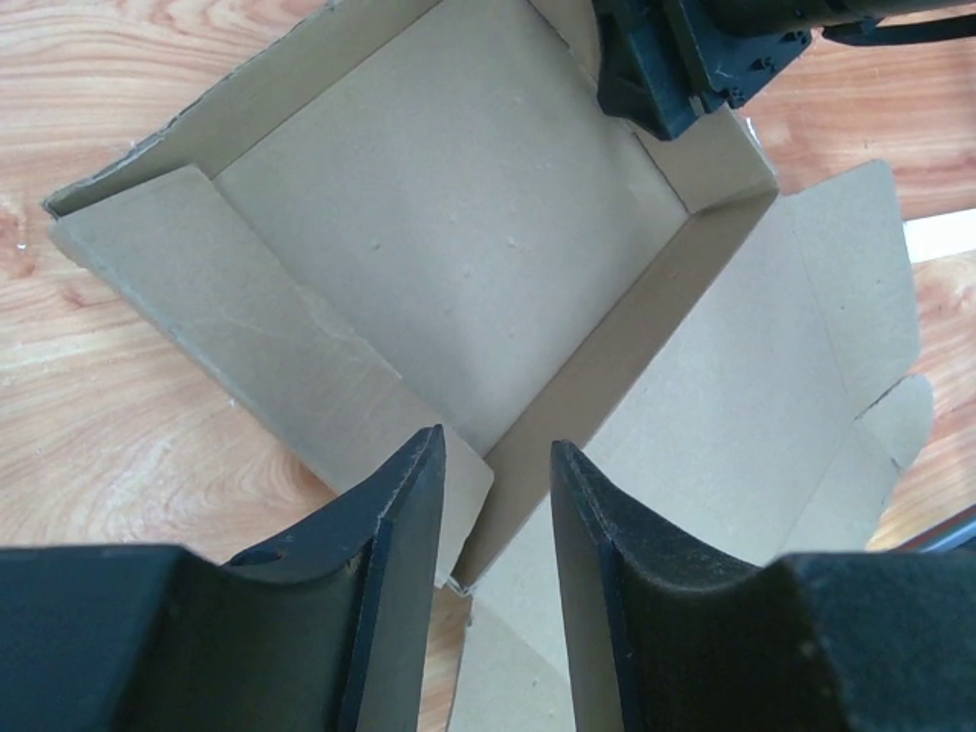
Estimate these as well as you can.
Along the camera's viewing axis, the box at (444,214) is 30 centimetres out.
The lateral move that lines the hand up with the box at (444,214) is 3 centimetres to the left.
